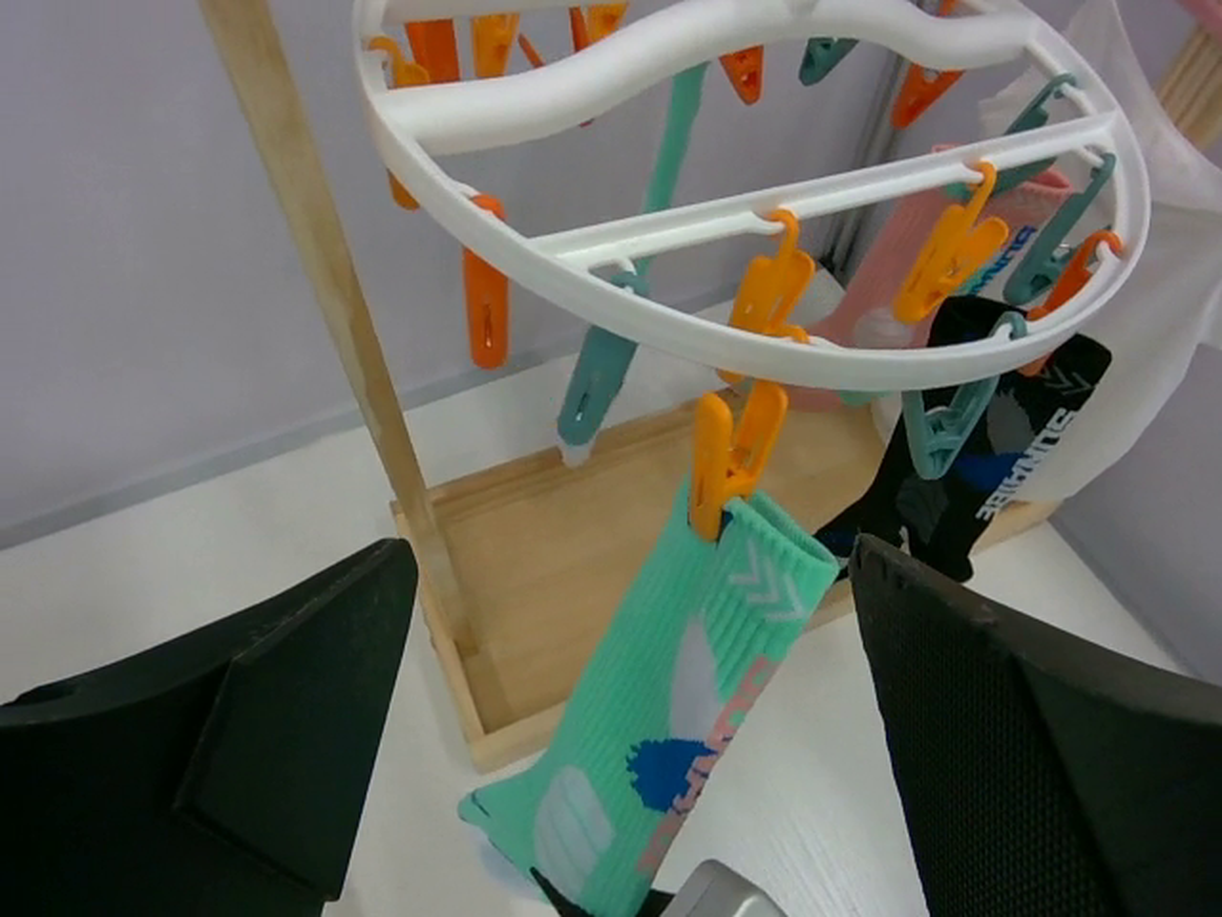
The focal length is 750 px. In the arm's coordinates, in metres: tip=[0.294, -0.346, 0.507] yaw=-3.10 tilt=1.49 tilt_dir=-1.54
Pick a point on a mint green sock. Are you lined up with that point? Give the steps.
Mint green sock: at (669, 726)
Spot straight below the gripper: (605, 761)
Gap right in the picture ≈ 0.021 m
Gap up in the picture ≈ 0.004 m
Picture right, in the arm's axes = (cos(yaw), sin(yaw)) = (cos(-3.10), sin(-3.10)) = (-0.999, -0.042)
Picture up, in the arm's axes = (-sin(yaw), cos(yaw)) = (0.042, -0.999)
Move = gap right × picture right + gap up × picture up = 0.021 × (-0.999, -0.042) + 0.004 × (0.042, -0.999) = (-0.021, -0.005) m
Target = tip + move = (0.294, -0.346) + (-0.021, -0.005) = (0.273, -0.351) m
Length of the move = √((-0.021)² + (-0.005)²) = 0.022 m
Lined up (within 0.02 m)? 0.022 ≥ 0.02, so no
